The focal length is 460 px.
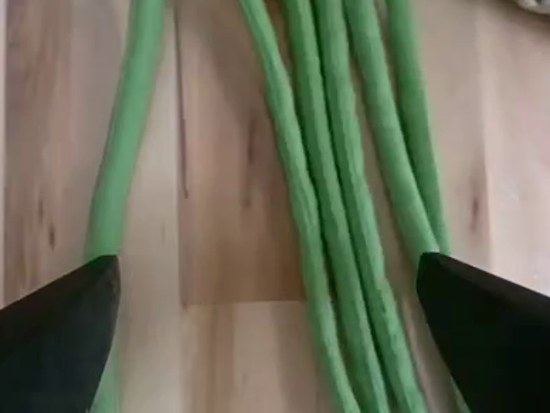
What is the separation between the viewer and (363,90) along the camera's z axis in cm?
13.0

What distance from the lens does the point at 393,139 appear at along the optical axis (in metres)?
0.128

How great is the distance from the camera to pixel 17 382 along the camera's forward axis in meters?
0.062

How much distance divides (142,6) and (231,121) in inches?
1.50

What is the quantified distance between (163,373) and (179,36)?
0.088 meters

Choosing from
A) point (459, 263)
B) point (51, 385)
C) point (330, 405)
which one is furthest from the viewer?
point (330, 405)

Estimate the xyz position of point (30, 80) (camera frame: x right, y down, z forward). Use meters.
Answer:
(-0.063, -0.032, 0.112)

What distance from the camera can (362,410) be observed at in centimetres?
12.7

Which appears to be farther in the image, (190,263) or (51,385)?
(190,263)

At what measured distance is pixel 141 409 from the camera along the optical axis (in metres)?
0.115

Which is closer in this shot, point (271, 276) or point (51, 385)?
point (51, 385)

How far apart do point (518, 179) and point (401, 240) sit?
39mm

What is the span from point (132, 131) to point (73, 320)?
0.175 feet

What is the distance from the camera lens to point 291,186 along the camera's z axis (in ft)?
0.404

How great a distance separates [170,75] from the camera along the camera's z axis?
0.119 meters

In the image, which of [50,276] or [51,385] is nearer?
[51,385]

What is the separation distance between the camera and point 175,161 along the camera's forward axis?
0.118m

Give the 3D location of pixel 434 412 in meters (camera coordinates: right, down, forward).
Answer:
(0.043, 0.056, 0.131)

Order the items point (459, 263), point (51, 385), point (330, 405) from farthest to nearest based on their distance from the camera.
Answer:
point (330, 405) → point (459, 263) → point (51, 385)

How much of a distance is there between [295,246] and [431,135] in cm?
5.0

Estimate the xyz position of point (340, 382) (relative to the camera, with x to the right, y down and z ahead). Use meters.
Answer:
(0.017, 0.046, 0.124)

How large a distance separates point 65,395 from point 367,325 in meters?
0.078

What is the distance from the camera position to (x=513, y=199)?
13.7 centimetres
